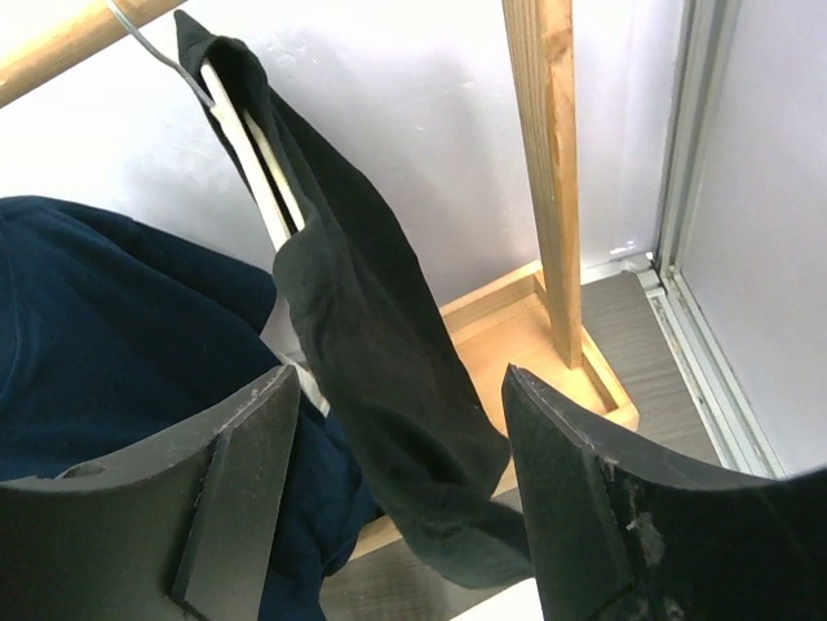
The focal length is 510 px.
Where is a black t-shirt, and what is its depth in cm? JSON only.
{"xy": [397, 440], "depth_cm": 17.8}
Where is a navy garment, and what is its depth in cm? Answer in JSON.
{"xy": [131, 326], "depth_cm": 43.4}
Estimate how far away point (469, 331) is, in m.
0.701
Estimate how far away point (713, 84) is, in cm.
45.4
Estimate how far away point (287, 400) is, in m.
0.138
